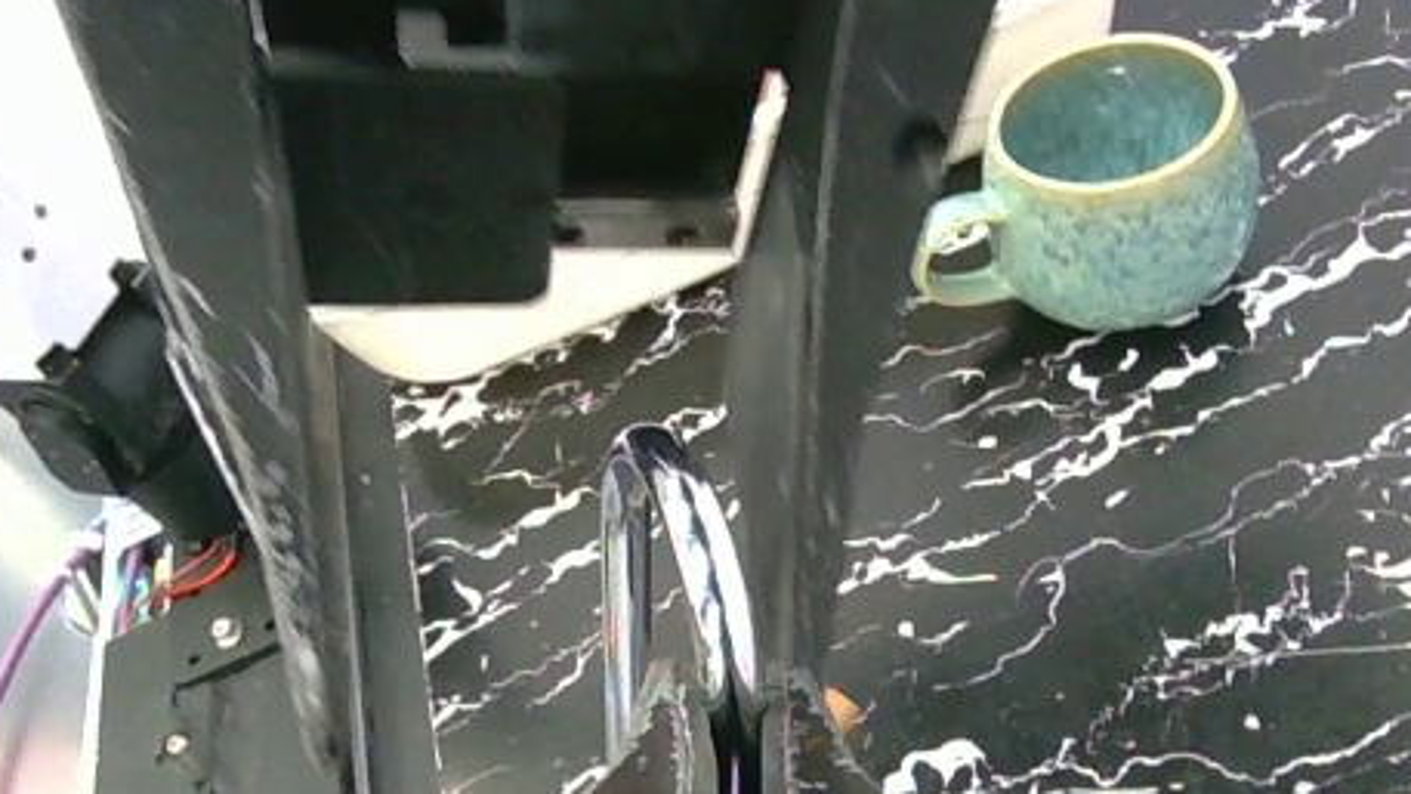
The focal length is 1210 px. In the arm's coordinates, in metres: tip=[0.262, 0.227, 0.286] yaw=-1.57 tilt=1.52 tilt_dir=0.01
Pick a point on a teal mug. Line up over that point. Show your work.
Teal mug: at (1119, 202)
Spot straight below the gripper: (742, 680)
Error right in the picture ≈ 0.089 m
Error up in the picture ≈ 0.285 m
Picture right, in the arm's axes = (cos(yaw), sin(yaw)) = (cos(-1.57), sin(-1.57)) = (0.001, -1.000)
Picture up, in the arm's axes = (-sin(yaw), cos(yaw)) = (1.000, 0.001)
Move = error right * picture right + error up * picture up = 0.089 * (0.001, -1.000) + 0.285 * (1.000, 0.001) = (0.285, -0.089) m
New position = tip + move = (0.262, 0.227) + (0.285, -0.089) = (0.547, 0.138) m
Distance to move = sqrt(0.285^2 + (-0.089)^2) = 0.299 m
Lined up before moving (within 0.02 m)? 0.299 >= 0.02, so no
